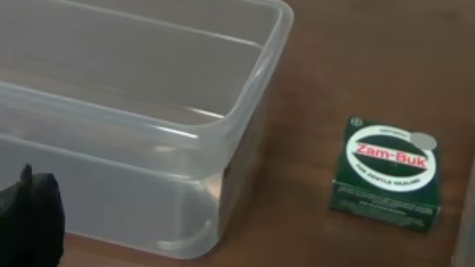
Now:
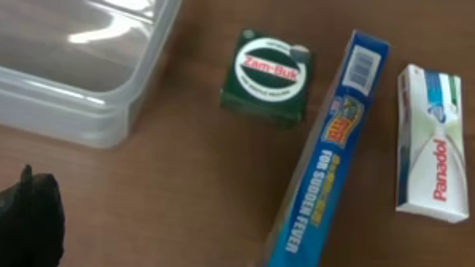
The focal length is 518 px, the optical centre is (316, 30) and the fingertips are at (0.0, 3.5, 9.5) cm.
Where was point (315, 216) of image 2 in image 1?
out of view
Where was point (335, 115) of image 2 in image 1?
out of view
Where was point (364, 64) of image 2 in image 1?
out of view
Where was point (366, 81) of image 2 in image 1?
out of view
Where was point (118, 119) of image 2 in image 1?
[208, 206]
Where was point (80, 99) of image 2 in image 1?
[159, 142]
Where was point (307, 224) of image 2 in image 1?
out of view
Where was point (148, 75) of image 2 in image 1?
[250, 114]
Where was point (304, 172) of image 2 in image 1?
out of view
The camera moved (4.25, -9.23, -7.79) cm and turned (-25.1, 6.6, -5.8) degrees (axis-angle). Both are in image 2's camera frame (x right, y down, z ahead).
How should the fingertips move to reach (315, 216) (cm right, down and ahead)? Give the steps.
Same point in image 1: out of view, so can't triangulate
Estimated depth ≈ 26.8 cm
Right of the camera = (x - centre x) * depth / focal length = (315 - 316) * 26.8 / 518 = -0.1 cm
Down from the camera = (y - centre y) * depth / focal length = (216 - 30) * 26.8 / 518 = 9.6 cm
Offset = (right, down, depth) - fingertips = (-0.1, 9.6, 26.8) - (0.0, 3.5, 9.5) = (-0.1, 6.1, 17.3) cm
Between the fingers? no
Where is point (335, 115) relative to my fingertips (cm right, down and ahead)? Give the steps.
Same point in image 1: out of view, so can't triangulate
Estimated depth ≈ 30.6 cm
Right of the camera = (x - centre x) * depth / focal length = (335 - 316) * 30.6 / 518 = 1.1 cm
Down from the camera = (y - centre y) * depth / focal length = (115 - 30) * 30.6 / 518 = 5.0 cm
Offset = (right, down, depth) - fingertips = (1.1, 5.0, 30.6) - (0.0, 3.5, 9.5) = (1.1, 1.5, 21.1) cm
Between the fingers? no
